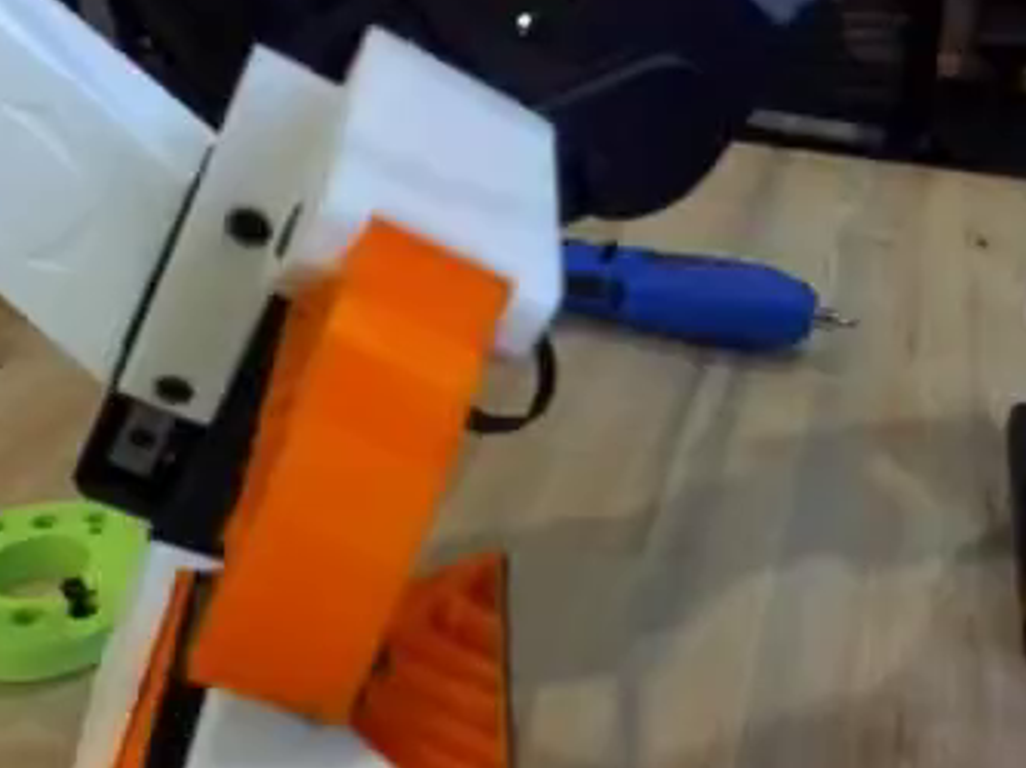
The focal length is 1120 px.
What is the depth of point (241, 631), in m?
0.121
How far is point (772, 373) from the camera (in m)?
0.600
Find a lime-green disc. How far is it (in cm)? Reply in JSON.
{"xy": [16, 588], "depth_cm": 43.1}
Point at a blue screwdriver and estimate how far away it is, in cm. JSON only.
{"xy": [720, 302], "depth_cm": 59.3}
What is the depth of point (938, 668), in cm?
42.0
